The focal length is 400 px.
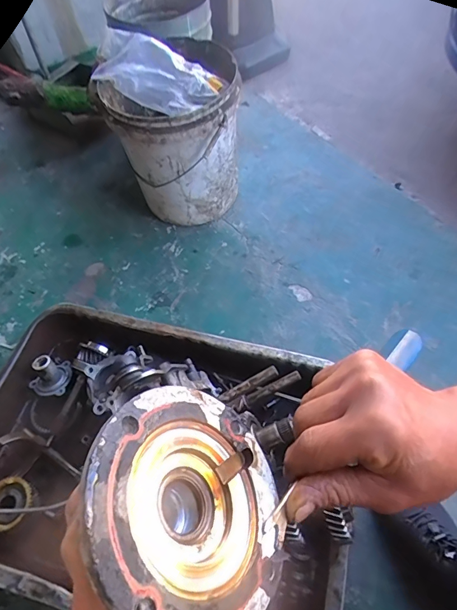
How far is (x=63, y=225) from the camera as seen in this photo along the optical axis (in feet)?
3.38

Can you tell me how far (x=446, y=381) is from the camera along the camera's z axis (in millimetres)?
777

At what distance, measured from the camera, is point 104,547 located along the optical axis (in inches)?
5.98

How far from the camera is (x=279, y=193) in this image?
3.479ft

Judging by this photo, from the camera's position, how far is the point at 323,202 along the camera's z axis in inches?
40.24

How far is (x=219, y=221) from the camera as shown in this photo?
100.9cm

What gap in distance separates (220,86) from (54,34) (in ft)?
2.73

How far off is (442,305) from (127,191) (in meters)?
0.81

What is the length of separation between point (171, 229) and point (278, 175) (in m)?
0.34

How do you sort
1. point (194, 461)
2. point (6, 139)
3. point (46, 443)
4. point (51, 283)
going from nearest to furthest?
point (194, 461), point (46, 443), point (51, 283), point (6, 139)

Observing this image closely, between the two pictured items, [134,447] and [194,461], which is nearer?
[134,447]

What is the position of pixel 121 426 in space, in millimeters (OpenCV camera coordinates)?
(-49, 56, 184)

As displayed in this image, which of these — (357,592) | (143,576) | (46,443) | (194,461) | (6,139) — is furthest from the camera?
(6,139)

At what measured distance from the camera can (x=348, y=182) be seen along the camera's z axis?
1.02 m

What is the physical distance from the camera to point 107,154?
1.13 m

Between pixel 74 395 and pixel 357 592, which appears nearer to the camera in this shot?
pixel 357 592

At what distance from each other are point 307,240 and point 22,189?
0.82 meters

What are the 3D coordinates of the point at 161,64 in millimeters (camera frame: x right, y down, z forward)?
(-131, -465, 774)

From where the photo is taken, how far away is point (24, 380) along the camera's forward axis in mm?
786

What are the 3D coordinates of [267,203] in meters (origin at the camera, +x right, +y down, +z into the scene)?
(0.100, -0.261, 1.030)

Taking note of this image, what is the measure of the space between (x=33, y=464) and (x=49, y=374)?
0.16 m

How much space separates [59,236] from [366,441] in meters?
0.97

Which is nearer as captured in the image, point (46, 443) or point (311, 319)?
point (46, 443)
